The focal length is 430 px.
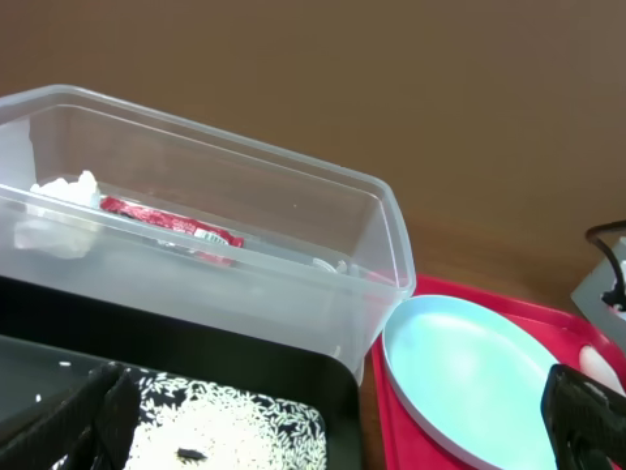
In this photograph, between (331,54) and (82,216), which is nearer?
(82,216)

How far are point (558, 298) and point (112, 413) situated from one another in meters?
0.587

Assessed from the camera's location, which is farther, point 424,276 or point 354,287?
point 424,276

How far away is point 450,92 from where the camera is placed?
0.556 meters

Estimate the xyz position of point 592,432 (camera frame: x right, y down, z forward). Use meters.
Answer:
(0.051, 0.036, 0.073)

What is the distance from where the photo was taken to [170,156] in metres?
0.405

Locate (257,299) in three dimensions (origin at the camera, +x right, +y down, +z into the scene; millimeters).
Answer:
(-34, 40, 267)

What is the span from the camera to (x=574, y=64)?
53.5cm

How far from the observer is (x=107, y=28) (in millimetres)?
527

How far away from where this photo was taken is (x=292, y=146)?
1.964 ft

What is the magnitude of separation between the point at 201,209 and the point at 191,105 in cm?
20.8

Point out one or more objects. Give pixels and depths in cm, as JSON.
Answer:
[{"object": "plate", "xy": [484, 379], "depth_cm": 35.7}]

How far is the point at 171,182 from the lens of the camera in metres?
0.419

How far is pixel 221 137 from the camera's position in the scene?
395mm

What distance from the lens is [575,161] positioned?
602 mm

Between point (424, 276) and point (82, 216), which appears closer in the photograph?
point (82, 216)

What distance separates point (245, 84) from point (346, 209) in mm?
249

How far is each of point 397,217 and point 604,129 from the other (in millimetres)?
439
